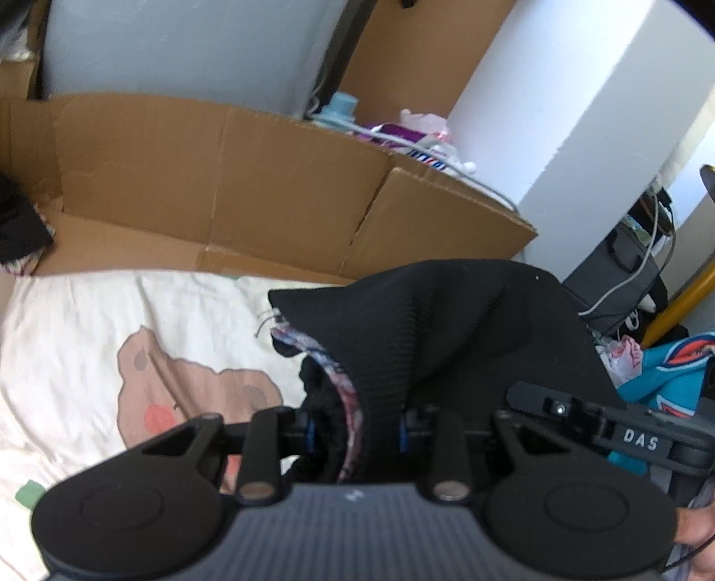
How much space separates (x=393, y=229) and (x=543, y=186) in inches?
9.21

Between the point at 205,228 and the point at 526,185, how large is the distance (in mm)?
464

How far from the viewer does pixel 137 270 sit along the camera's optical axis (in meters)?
0.356

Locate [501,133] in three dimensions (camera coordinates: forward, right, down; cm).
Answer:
(43.8, 23.3, -28.5)

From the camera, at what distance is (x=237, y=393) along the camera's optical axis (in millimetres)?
320

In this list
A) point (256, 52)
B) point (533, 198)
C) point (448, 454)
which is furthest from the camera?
point (533, 198)

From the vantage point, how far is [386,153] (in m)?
0.366

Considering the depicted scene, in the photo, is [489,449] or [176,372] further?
[176,372]

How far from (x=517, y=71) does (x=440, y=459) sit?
57.6 centimetres

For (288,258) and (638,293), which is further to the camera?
(638,293)

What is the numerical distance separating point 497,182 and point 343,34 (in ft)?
1.240

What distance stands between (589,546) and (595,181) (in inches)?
21.25

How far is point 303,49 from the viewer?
0.322m

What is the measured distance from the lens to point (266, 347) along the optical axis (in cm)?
36.9

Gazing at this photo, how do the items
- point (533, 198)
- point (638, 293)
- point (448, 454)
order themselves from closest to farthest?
point (448, 454) < point (533, 198) < point (638, 293)

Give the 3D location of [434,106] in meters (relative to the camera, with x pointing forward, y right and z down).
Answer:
(0.581, 0.163, -0.427)

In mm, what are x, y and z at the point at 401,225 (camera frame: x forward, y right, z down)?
(431, 62, -114)

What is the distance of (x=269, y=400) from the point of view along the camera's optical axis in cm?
33.0

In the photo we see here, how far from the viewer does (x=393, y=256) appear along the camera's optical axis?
18.67 inches

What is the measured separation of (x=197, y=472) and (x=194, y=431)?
0.98 inches

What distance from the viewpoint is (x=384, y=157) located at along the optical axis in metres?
0.371

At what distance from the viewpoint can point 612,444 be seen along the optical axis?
12.7 centimetres

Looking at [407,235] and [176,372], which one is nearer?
[176,372]
